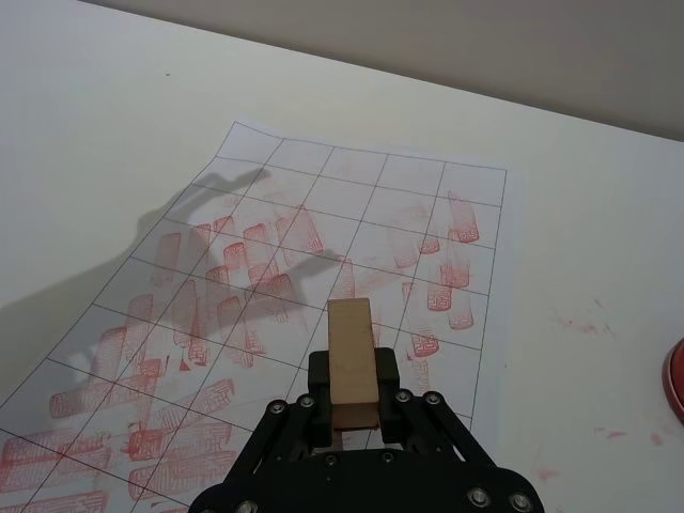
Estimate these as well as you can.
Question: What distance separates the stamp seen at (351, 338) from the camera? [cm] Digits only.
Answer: 17.1

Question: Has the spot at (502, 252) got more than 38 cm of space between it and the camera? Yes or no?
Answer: no

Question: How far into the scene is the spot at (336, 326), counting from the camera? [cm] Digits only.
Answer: 17.5

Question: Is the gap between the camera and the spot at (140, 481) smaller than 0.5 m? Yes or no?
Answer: yes

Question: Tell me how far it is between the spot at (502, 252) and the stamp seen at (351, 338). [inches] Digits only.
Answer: 5.0

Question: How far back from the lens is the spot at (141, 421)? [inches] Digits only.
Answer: 8.7

